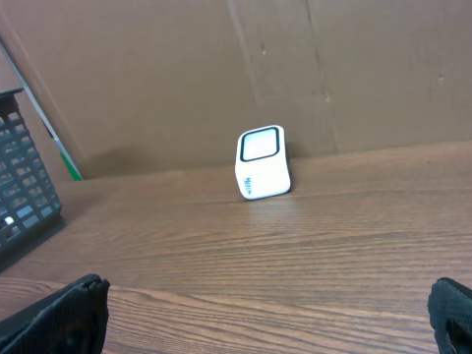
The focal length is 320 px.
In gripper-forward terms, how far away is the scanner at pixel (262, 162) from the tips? It's 423 millimetres.
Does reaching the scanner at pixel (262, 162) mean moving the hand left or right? Left, no doubt.
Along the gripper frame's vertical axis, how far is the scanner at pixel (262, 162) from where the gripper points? Move 131 millimetres down.
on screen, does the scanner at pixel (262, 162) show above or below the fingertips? The scanner at pixel (262, 162) appears above the fingertips in the frame.
